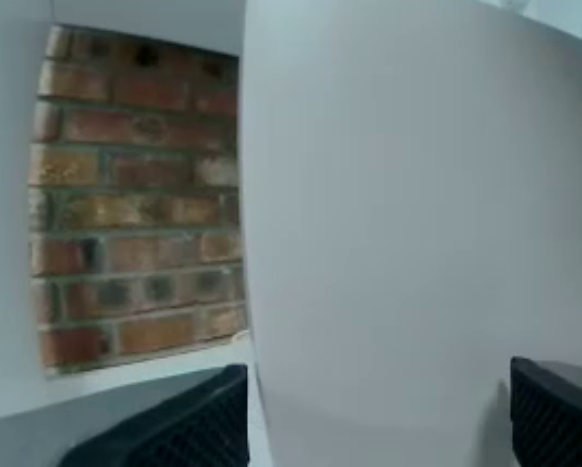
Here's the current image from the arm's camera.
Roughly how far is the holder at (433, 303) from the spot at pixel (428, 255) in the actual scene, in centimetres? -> 1.4 centimetres
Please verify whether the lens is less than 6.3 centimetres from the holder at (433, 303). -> no
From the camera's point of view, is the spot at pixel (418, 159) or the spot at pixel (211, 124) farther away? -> the spot at pixel (211, 124)
